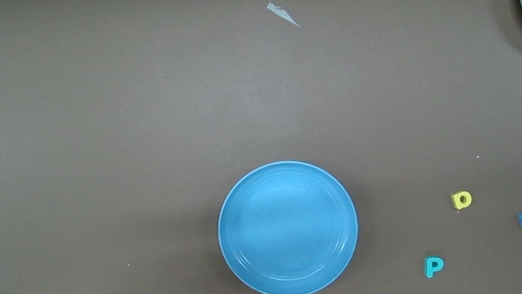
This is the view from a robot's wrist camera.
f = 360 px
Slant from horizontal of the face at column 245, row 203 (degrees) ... 16
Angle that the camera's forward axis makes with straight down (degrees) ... 1
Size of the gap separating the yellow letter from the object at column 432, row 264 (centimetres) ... 8
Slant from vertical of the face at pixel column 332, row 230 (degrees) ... 78
